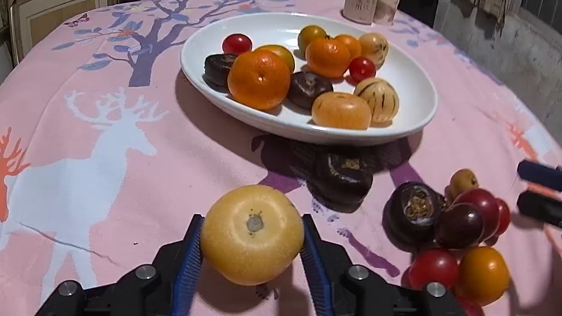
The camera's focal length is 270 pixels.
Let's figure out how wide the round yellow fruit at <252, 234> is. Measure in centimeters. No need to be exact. About 4 cm.
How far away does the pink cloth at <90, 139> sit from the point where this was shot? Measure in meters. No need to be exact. Roughly 0.18 m.
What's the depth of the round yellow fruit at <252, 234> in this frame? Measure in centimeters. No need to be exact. Close to 10 cm.
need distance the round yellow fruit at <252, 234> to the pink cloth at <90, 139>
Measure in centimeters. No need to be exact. ~15 cm
